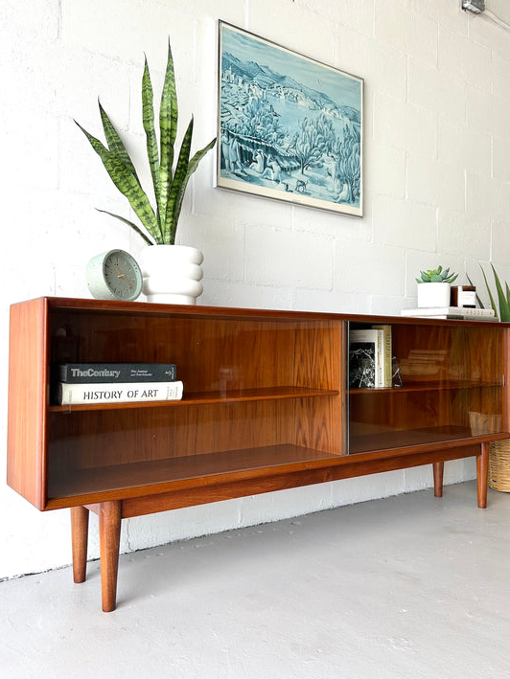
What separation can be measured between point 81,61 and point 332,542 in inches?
69.6

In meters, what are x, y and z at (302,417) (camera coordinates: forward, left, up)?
(2.04, -0.16, -0.26)

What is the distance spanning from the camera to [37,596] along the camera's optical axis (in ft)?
5.38

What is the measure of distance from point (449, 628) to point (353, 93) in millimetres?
2057

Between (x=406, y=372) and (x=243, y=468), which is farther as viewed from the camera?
(x=406, y=372)

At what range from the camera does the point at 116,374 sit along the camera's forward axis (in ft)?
5.28

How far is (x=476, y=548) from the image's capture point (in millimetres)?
2003

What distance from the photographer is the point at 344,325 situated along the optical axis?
6.59 ft

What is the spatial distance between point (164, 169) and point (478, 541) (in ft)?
5.27

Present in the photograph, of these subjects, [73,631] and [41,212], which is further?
[41,212]

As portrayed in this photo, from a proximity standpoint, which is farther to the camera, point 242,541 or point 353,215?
point 353,215

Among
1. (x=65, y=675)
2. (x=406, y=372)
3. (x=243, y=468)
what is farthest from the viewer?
(x=406, y=372)

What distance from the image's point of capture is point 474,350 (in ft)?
8.08

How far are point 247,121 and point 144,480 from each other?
1.35 metres

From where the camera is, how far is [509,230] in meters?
3.29

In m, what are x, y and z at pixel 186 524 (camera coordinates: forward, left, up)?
(2.10, 0.24, -0.64)

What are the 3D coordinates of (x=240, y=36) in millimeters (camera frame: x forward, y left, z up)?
(2192, 54, 1108)

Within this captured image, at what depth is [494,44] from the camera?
3.21 meters

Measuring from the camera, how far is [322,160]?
2.44 meters

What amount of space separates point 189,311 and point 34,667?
2.99ft

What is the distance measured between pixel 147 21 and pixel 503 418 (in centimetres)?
207

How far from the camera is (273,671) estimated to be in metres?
1.27

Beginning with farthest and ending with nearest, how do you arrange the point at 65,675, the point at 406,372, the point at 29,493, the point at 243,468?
1. the point at 406,372
2. the point at 243,468
3. the point at 29,493
4. the point at 65,675
